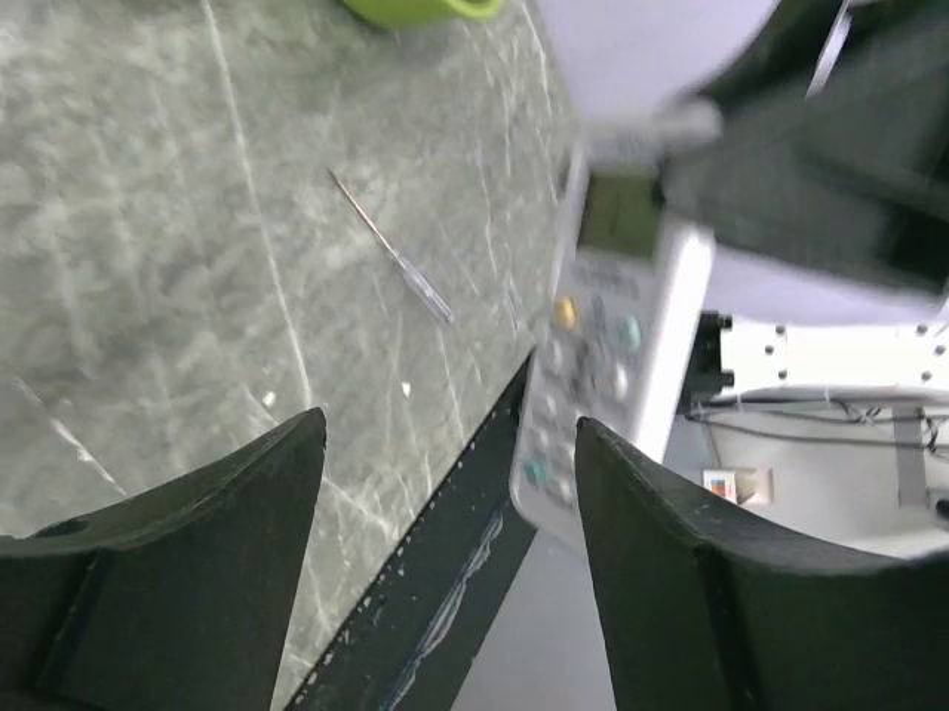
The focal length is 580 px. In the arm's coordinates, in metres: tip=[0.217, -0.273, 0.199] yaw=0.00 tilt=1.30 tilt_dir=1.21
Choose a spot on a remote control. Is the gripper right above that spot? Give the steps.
Remote control: at (601, 347)
Spot straight below the gripper: (141, 455)
Gap right in the picture ≈ 0.034 m
Gap up in the picture ≈ 0.024 m
Picture right, in the arm's axes = (cos(yaw), sin(yaw)) = (cos(0.00), sin(0.00)) = (1.000, 0.000)
Picture up, in the arm's axes = (-sin(yaw), cos(yaw)) = (0.000, 1.000)
Move = gap right × picture right + gap up × picture up = 0.034 × (1.000, 0.000) + 0.024 × (0.000, 1.000) = (0.034, 0.024) m
Target = tip + move = (0.217, -0.273) + (0.034, 0.024) = (0.251, -0.249) m
Length of the move = √(0.034² + 0.024²) = 0.042 m
Lined up (within 0.02 m)? 0.042 ≥ 0.02, so no
